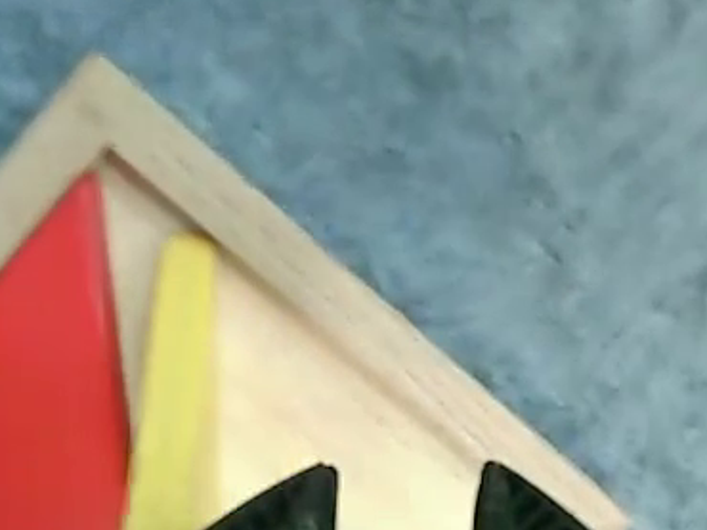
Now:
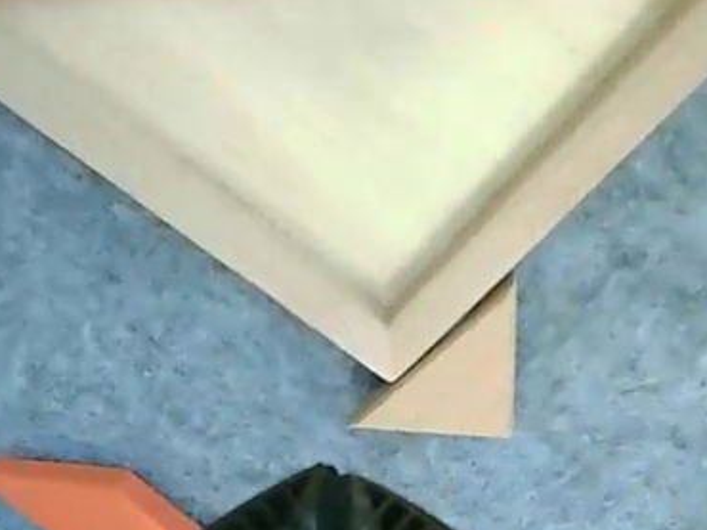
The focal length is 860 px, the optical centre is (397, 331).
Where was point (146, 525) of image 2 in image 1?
out of view
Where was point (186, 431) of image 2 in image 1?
out of view
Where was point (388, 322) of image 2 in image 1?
out of view
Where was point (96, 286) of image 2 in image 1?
out of view
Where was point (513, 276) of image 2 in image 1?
out of view
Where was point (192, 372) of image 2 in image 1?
out of view
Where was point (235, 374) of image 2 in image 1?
out of view
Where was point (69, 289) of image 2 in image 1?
out of view
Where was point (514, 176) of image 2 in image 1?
out of view
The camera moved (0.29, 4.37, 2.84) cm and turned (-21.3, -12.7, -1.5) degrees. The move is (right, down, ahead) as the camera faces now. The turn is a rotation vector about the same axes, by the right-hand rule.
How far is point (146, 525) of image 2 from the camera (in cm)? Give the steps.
Match in image 1: out of view, so can't triangulate
Estimated depth ≈ 20.4 cm
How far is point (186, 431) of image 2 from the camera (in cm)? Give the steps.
Match in image 1: out of view, so can't triangulate
Estimated depth ≈ 19.8 cm
